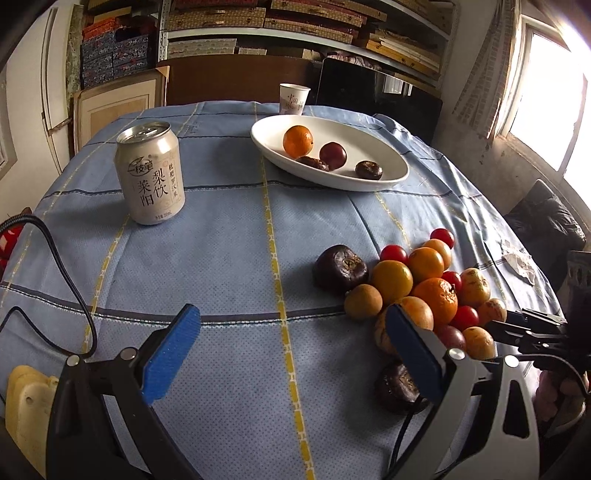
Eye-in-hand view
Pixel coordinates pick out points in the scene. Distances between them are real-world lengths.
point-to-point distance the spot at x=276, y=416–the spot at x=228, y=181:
24.7 cm
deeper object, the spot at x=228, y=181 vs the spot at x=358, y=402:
The spot at x=228, y=181
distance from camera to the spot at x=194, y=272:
17.1 cm
